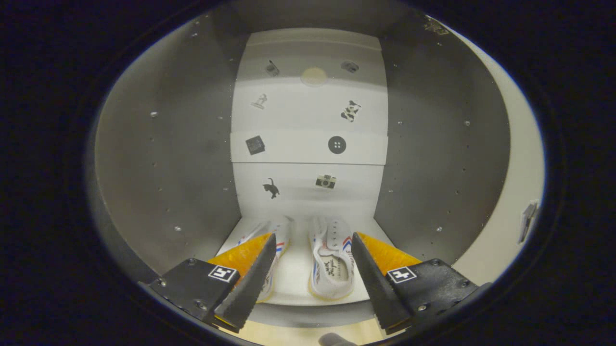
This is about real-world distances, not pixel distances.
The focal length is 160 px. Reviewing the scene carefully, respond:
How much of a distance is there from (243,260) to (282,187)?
0.825 feet

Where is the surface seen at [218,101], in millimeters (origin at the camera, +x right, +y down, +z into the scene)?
(-175, -159, 217)

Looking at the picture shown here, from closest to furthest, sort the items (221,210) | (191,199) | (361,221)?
(191,199) < (221,210) < (361,221)

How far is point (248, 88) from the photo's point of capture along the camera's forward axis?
26.4 cm

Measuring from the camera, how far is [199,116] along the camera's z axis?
0.175 m

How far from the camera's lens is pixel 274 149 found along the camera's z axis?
0.309 m

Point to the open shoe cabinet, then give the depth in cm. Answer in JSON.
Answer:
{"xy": [308, 143], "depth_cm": 31.1}

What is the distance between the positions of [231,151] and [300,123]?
0.538 ft

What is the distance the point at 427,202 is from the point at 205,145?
372 mm

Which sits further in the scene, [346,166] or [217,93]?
[346,166]

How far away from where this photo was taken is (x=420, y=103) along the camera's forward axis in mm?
184

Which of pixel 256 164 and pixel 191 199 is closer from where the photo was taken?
pixel 191 199

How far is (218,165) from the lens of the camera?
255 mm

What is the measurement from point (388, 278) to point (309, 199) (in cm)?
29.1

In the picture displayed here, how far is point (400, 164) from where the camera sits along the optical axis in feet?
0.893

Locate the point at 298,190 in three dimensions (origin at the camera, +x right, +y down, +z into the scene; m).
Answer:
(-0.031, 0.039, 0.341)

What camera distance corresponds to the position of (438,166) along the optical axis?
168 mm

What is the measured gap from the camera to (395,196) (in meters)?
0.288
